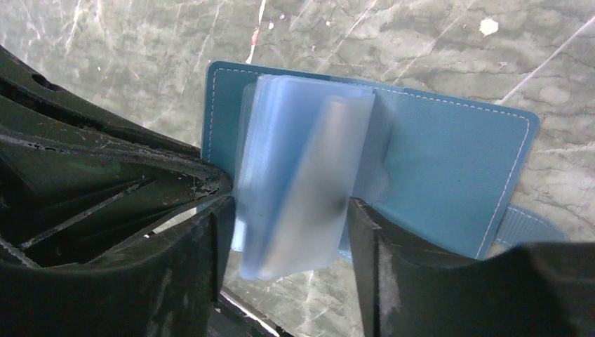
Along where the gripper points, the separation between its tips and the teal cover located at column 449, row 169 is 1.5 cm.
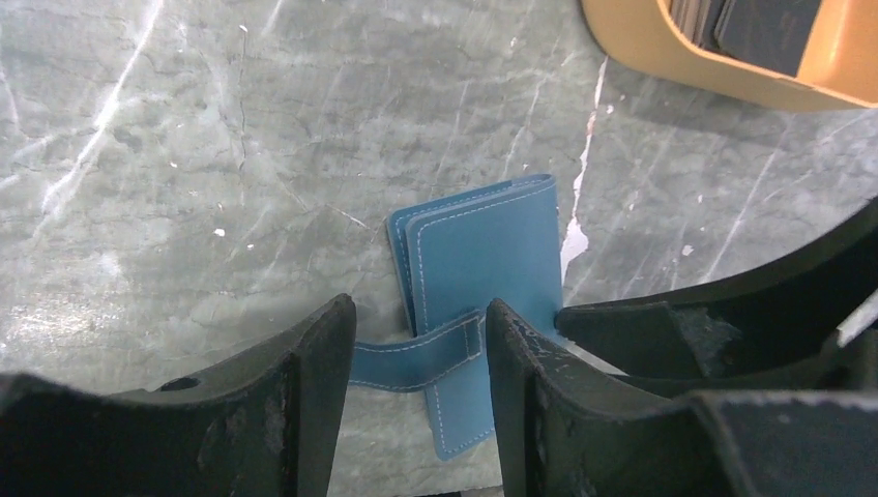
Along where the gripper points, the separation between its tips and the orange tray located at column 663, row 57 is 9.3 cm.
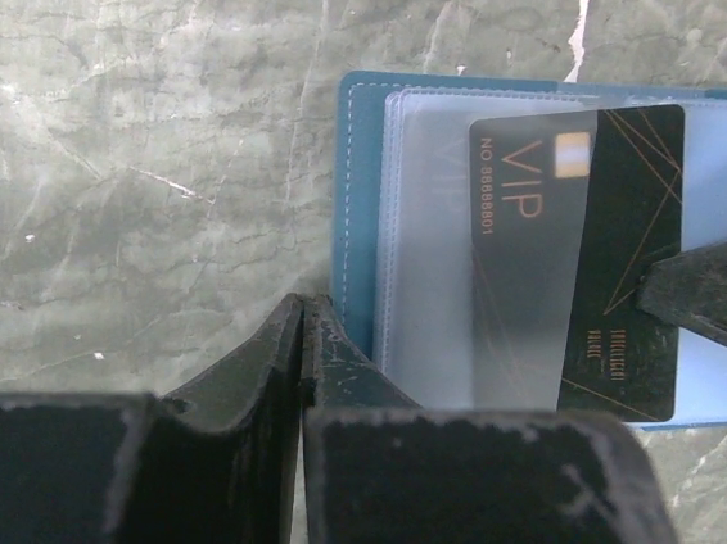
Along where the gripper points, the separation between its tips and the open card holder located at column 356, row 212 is 1.8 cm.
